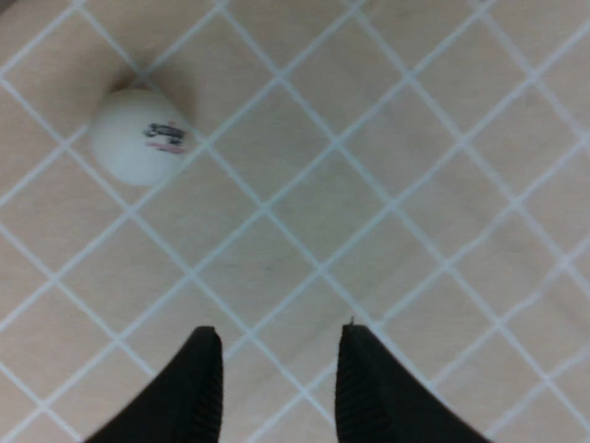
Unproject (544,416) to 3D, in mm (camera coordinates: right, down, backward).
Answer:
(125, 98, -285)

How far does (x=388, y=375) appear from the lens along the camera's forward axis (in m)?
0.093

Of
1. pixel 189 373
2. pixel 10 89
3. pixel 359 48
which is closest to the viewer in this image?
pixel 189 373

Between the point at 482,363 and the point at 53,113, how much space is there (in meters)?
0.233

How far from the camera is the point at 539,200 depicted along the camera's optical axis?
0.910ft

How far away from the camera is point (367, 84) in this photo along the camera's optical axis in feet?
0.857

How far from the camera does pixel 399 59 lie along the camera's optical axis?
26.3 centimetres

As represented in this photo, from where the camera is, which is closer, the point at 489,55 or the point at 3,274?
the point at 3,274

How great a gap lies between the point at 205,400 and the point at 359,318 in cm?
18.3

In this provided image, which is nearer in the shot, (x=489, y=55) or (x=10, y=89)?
(x=10, y=89)

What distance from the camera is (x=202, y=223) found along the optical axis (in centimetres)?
25.4

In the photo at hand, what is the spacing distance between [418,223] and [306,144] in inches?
2.59

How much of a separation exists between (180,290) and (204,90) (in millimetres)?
92

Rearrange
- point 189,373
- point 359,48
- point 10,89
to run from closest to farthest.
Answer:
point 189,373, point 10,89, point 359,48

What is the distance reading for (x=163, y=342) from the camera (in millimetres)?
256

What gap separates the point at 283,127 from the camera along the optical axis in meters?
0.256

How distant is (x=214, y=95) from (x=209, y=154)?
0.086ft

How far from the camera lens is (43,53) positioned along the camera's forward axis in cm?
23.8

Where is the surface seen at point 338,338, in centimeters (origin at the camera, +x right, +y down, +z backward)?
(2.1, 5.6, -26.7)

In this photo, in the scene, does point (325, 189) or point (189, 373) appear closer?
point (189, 373)

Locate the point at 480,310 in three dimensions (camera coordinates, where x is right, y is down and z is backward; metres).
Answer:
(0.091, 0.044, -0.277)

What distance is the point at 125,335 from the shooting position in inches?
9.96

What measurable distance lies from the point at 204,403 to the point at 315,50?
199mm
